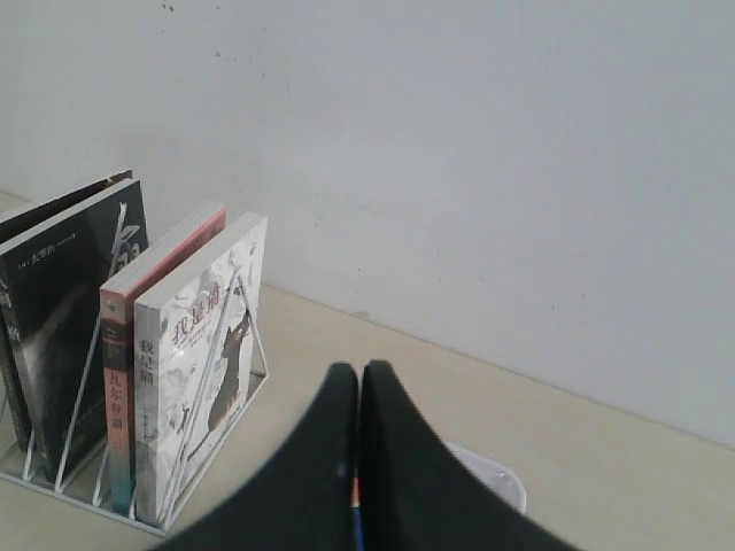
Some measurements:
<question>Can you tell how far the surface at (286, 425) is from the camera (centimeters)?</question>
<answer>Depth: 55.3 centimeters.</answer>
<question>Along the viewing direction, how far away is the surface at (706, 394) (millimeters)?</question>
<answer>The camera is 590 millimeters from the surface at (706, 394).</answer>
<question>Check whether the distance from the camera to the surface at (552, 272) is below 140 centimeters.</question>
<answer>yes</answer>
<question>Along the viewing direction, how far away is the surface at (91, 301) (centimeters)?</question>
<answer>Estimated at 44.8 centimeters.</answer>
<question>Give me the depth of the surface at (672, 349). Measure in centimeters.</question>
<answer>Roughly 58.3 centimeters from the viewpoint.</answer>
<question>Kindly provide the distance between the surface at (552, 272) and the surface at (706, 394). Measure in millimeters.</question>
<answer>Straight line: 200 millimeters.</answer>
